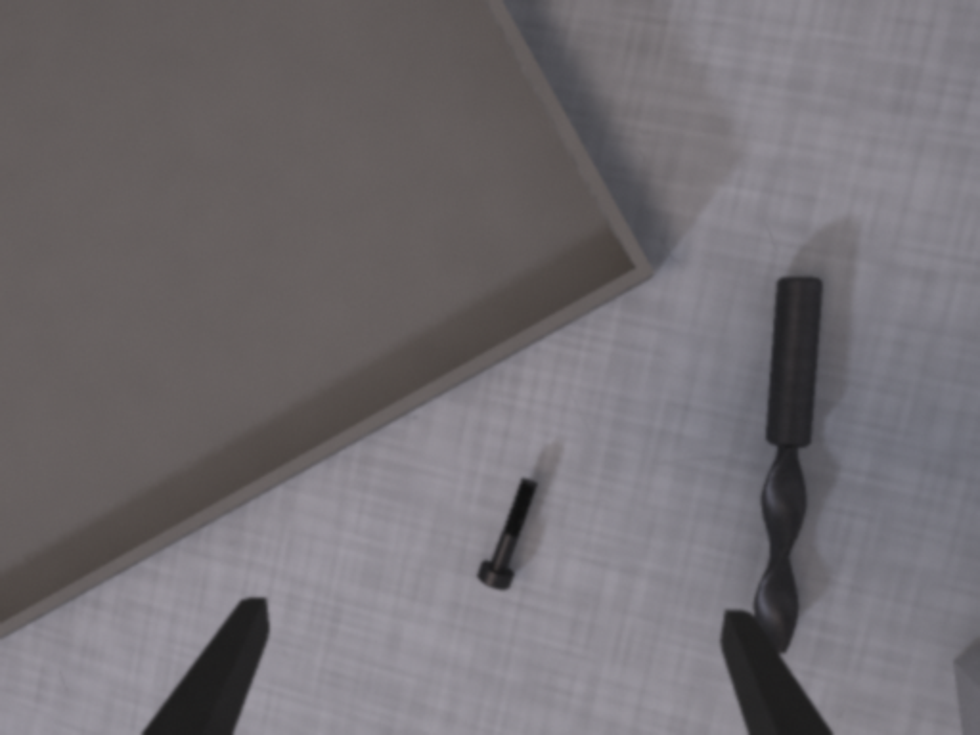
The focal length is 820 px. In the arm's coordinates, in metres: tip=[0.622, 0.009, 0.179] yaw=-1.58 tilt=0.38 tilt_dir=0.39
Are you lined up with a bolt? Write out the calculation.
Bolt: at (508, 540)
Going straight down, the gripper lands at: (560, 477)
Error right in the image: about -0.013 m
Error up in the image: about -0.016 m
Image right, in the arm's axes = (cos(yaw), sin(yaw)) = (cos(-1.58), sin(-1.58)) = (-0.009, -1.000)
Image up, in the arm's axes = (-sin(yaw), cos(yaw)) = (1.000, -0.009)
Move = error right * image right + error up * image up = -0.013 * (-0.009, -1.000) + (-0.016) * (1.000, -0.009) = (-0.016, 0.013) m
Target = tip + move = (0.622, 0.009) + (-0.016, 0.013) = (0.606, 0.022) m
Length of the move = sqrt((-0.016)^2 + 0.013^2) = 0.021 m
Lined up (within 0.02 m)? 0.021 >= 0.02, so no
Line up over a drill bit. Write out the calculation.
Drill bit: at (787, 435)
Going straight down, the gripper lands at: (560, 477)
Error right in the image: about 0.055 m
Error up in the image: about 0.016 m
Image right, in the arm's axes = (cos(yaw), sin(yaw)) = (cos(-1.58), sin(-1.58)) = (-0.009, -1.000)
Image up, in the arm's axes = (-sin(yaw), cos(yaw)) = (1.000, -0.009)
Move = error right * image right + error up * image up = 0.055 * (-0.009, -1.000) + 0.016 * (1.000, -0.009) = (0.016, -0.055) m
Target = tip + move = (0.622, 0.009) + (0.016, -0.055) = (0.638, -0.046) m
Length of the move = sqrt(0.016^2 + (-0.055)^2) = 0.057 m
Already lined up (within 0.02 m)? 0.057 >= 0.02, so no
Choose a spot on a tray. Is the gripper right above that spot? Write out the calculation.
Tray: at (259, 251)
Going straight down, the gripper lands at: (560, 477)
Error right in the image: about -0.085 m
Error up in the image: about 0.059 m
Image right, in the arm's axes = (cos(yaw), sin(yaw)) = (cos(-1.58), sin(-1.58)) = (-0.009, -1.000)
Image up, in the arm's axes = (-sin(yaw), cos(yaw)) = (1.000, -0.009)
Move = error right * image right + error up * image up = -0.085 * (-0.009, -1.000) + 0.059 * (1.000, -0.009) = (0.060, 0.084) m
Target = tip + move = (0.622, 0.009) + (0.060, 0.084) = (0.682, 0.093) m
Length of the move = sqrt(0.060^2 + 0.084^2) = 0.103 m
Lined up (within 0.02 m)? 0.103 >= 0.02, so no
